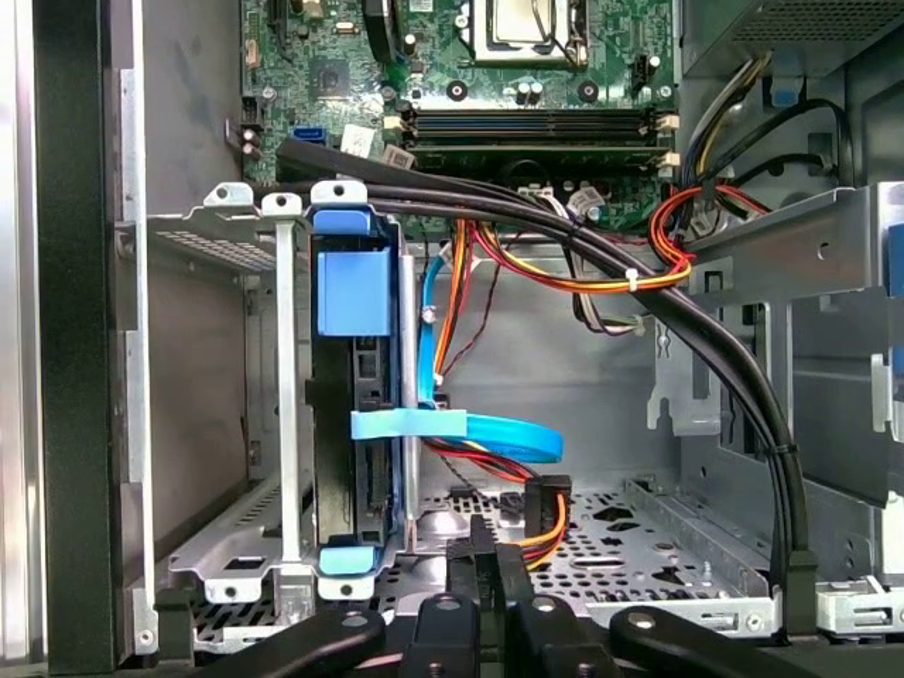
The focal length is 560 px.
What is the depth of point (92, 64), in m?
0.156
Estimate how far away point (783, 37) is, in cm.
28.6
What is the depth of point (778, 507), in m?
0.199
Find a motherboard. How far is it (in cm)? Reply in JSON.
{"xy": [510, 92], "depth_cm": 31.7}
